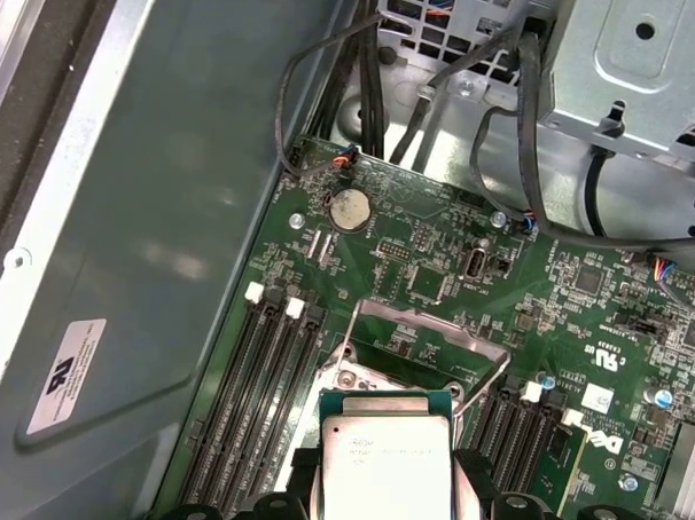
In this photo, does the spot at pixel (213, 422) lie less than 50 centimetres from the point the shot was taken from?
yes
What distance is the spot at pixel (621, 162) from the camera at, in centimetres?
24
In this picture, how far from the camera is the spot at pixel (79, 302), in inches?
4
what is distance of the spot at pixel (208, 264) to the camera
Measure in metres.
0.19
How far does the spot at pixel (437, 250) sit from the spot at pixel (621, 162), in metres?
0.11
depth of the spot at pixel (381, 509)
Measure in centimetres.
14
